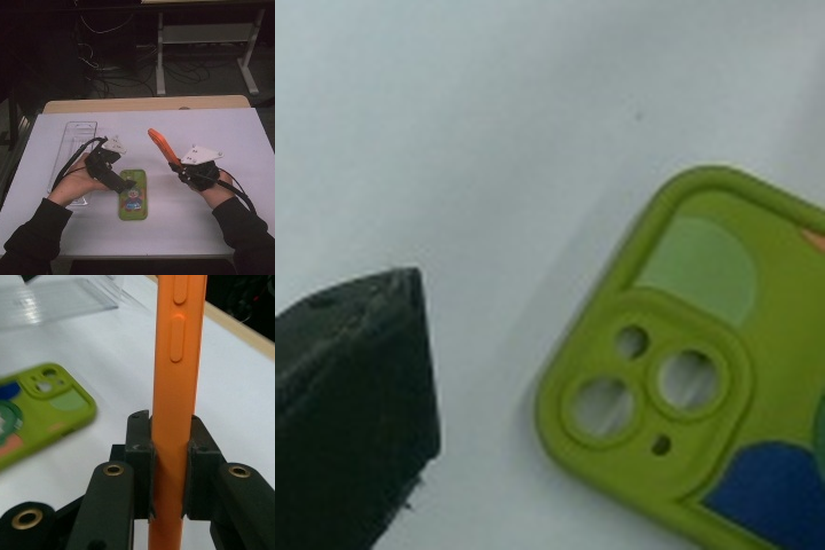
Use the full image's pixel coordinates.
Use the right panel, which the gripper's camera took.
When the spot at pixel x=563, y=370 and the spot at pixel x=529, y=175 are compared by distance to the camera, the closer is the spot at pixel x=563, y=370.
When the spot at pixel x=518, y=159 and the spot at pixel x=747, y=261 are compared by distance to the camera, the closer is the spot at pixel x=747, y=261.
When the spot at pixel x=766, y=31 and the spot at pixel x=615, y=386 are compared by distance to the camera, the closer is the spot at pixel x=615, y=386.
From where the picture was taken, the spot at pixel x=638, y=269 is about 181 mm away.
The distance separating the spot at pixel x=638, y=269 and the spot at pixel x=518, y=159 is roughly 48 mm.
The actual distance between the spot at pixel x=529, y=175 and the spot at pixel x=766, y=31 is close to 72 mm.
